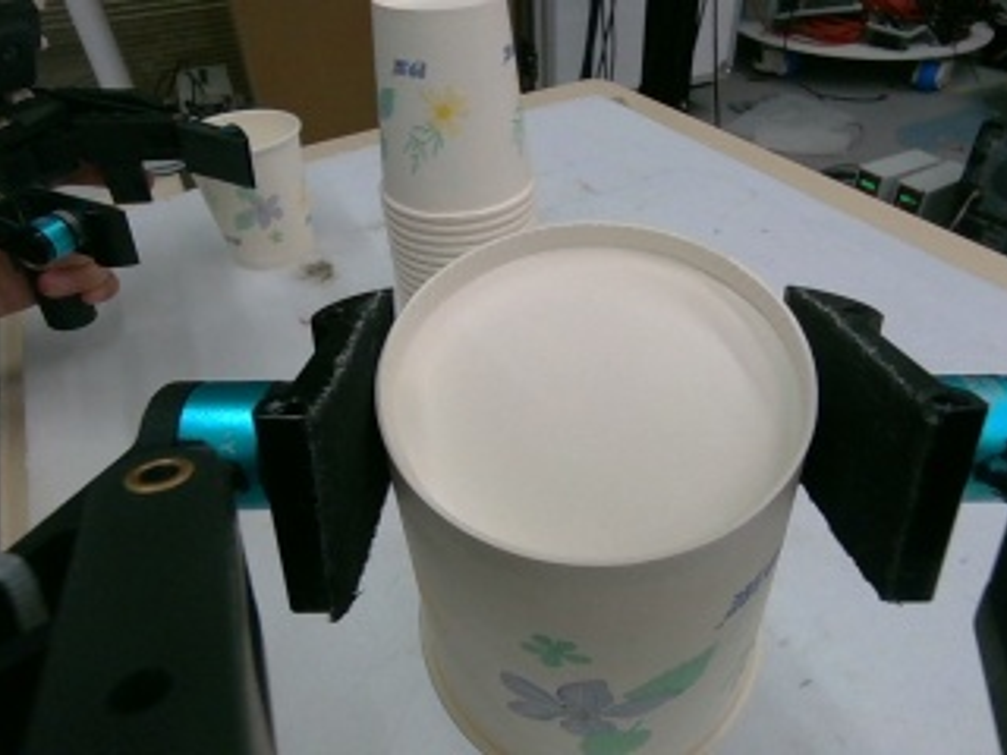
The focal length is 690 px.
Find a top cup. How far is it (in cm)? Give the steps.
Location: (445, 51)
Endpoints: (378, 110), (516, 98)
Size in pixels = sqrt((516 - 378)^2 + (110 - 98)^2) = 139 px
Real size: about 5.6 cm
Depth = focal length * real size / size in pixels = 690 * 5.6 / 139 = 27.8 cm
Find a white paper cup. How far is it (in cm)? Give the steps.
Location: (262, 215)
Endpoints: (204, 195), (304, 183)
Size in pixels = sqrt((304 - 204)^2 + (195 - 183)^2) = 101 px
Real size: about 5.9 cm
Depth = focal length * real size / size in pixels = 690 * 5.9 / 101 = 40.3 cm
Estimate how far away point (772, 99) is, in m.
2.459
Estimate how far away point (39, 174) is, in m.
0.304
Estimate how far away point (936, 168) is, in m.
1.626
